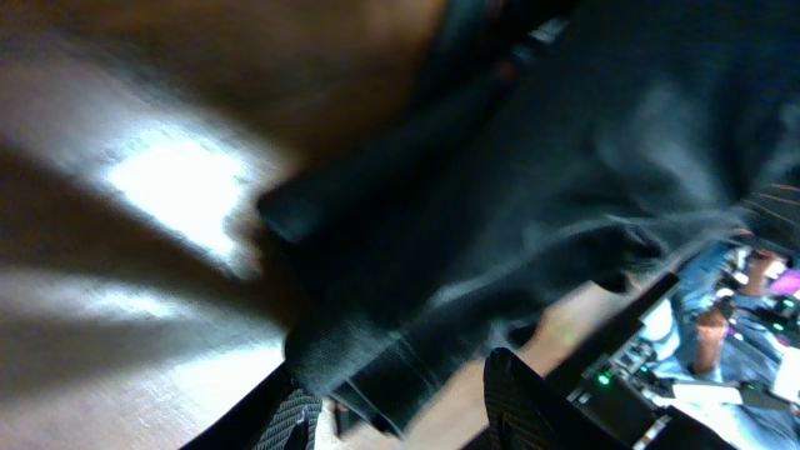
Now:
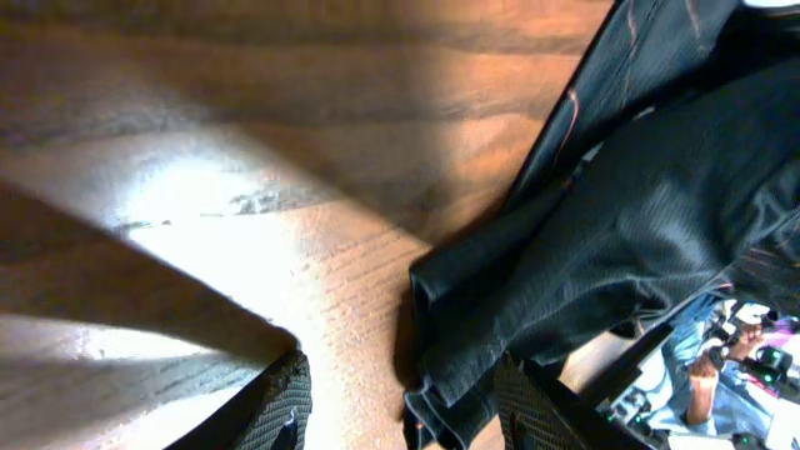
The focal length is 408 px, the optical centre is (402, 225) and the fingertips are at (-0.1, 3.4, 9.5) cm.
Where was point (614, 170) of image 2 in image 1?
[586, 58]
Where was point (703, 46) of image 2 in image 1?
out of view
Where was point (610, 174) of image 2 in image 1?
[581, 63]
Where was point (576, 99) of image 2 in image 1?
out of view
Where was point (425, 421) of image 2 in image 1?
[349, 404]
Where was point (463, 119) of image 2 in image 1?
out of view
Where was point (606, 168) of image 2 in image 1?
[575, 54]
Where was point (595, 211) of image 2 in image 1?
[561, 121]
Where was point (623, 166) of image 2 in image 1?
[600, 53]
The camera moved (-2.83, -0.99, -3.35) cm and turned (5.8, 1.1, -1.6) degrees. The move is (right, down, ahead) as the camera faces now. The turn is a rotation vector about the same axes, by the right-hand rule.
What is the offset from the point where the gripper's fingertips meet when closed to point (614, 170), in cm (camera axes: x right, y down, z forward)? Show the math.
In image 1: (586, 58)
Lens distortion: small
With the camera's turn undone = (586, 58) rotated by (-5.8, -1.1, 1.6) degrees = (574, 110)
Parallax in y = 110 - 170 = -60 px
Pixels from centre = 110 - 225 = -115 px
Depth = (focal length * move down - pixels from centre * move ahead) / parallax = (408 * (-0.99) - (-115) * (-3.35)) / (-60) = (-403.92 - 385.25) / (-60) = -789.17 / (-60) = 13.2 cm
Right of the camera = (x - centre x) * depth / focal length = (614 - 402) * 13.2 / 408 = 6.9 cm
Down from the camera = (y - centre y) * depth / focal length = (170 - 225) * 13.2 / 408 = -1.8 cm
From the fingertips = (right, down, depth) - fingertips = (6.9, -1.8, 13.2) - (-0.1, 3.4, 9.5) = (7.0, -5.2, 3.7) cm
Between the fingers? no
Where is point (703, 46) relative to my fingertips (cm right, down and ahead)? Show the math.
In image 1: out of view, so can't triangulate
Estimated depth ~ 13.2 cm
Right of the camera ~ 9.9 cm
Down from the camera ~ -5.9 cm
From the fingertips = (right, down, depth) - fingertips = (9.9, -5.9, 13.2) - (-0.1, 3.4, 9.5) = (10.0, -9.3, 3.7) cm
Between the fingers? no
